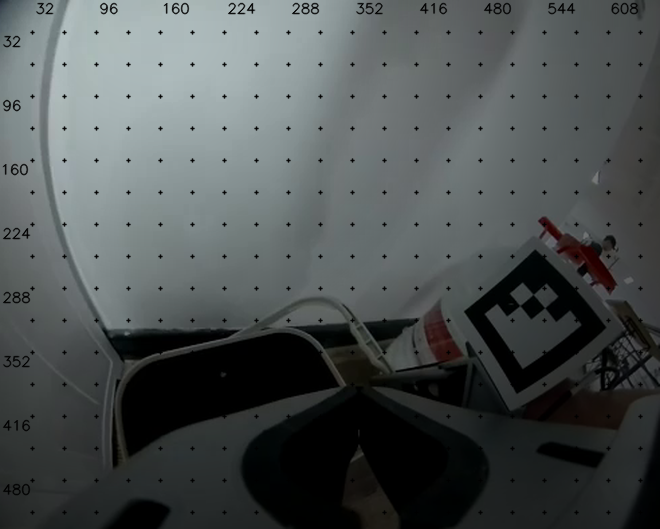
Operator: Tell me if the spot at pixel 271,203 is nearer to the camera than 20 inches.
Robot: Yep
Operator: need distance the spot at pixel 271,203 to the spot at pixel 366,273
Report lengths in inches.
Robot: 8.0
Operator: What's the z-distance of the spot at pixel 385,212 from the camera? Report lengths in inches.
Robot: 11.1
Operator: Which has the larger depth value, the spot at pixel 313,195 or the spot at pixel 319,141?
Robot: spot at pixel 313,195
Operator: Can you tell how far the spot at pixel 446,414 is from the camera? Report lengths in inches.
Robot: 2.4
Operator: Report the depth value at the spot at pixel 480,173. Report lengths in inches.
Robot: 10.7
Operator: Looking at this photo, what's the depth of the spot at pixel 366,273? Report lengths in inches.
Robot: 14.1
